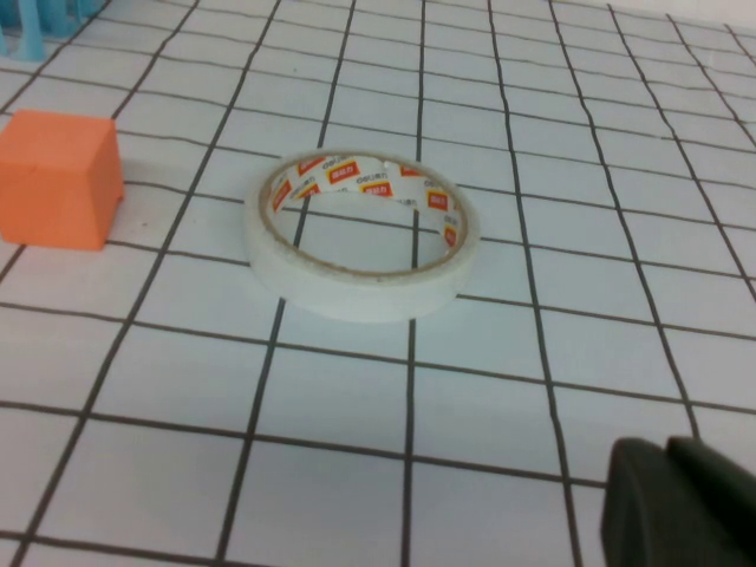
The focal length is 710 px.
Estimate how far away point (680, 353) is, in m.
0.271
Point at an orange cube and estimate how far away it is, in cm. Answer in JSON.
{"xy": [62, 177], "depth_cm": 24.4}
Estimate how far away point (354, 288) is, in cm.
24.8
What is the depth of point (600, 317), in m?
0.280
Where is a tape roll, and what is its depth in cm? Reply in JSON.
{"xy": [337, 292], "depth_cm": 24.9}
